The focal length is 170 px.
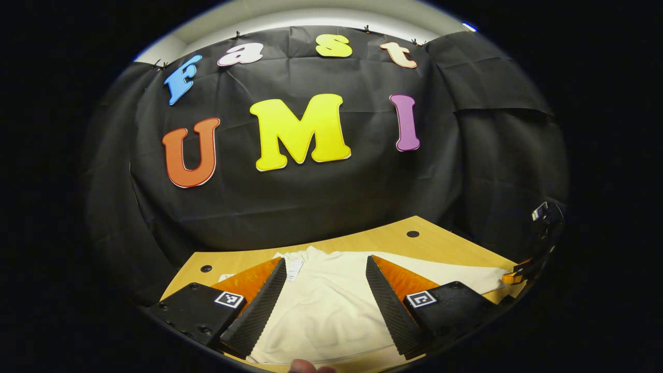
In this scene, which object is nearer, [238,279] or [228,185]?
[238,279]

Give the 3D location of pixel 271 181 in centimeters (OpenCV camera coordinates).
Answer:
(-20.4, -3.4, 54.4)

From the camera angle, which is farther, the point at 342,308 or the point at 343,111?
the point at 343,111

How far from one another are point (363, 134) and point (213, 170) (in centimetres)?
58.1

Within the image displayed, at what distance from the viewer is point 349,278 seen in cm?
36.5

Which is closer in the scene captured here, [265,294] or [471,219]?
[265,294]

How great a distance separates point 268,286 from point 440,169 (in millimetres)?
826

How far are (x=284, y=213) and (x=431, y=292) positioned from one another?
559 millimetres

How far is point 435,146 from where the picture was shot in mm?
631

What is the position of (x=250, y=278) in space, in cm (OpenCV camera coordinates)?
(-5.6, 7.1, 9.1)

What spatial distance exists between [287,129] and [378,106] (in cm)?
36.9

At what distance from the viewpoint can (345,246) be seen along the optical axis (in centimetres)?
55.2

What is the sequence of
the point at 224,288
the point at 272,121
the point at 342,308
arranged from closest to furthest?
the point at 224,288 < the point at 342,308 < the point at 272,121

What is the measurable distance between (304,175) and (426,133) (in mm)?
566

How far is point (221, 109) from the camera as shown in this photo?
0.459m

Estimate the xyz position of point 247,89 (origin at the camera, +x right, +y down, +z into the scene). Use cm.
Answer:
(-31.9, -43.5, 46.1)

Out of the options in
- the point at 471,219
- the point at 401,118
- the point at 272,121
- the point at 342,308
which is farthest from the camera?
the point at 471,219

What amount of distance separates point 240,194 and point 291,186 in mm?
196

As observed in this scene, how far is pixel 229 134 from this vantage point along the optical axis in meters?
0.487

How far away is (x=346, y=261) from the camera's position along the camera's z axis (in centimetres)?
45.2

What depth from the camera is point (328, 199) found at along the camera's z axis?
1.946 feet

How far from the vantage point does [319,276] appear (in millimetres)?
385

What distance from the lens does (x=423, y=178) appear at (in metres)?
0.655
